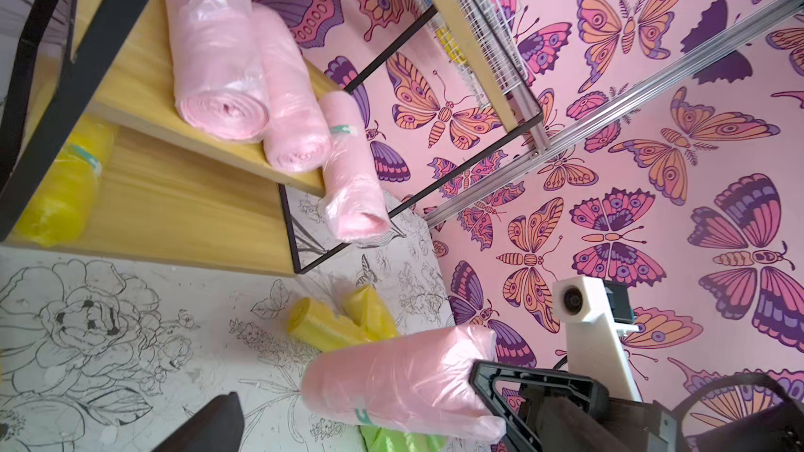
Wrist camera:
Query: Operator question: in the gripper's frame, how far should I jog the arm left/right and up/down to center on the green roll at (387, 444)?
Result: left: 0.3 in / down: 12.9 in
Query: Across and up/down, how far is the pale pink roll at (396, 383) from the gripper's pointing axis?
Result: right: 0.1 in / down: 3.6 in
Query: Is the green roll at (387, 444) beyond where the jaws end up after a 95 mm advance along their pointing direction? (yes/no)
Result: yes
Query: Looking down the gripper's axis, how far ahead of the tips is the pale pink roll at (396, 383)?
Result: 3.4 in
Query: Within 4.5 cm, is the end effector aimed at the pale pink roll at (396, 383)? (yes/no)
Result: no
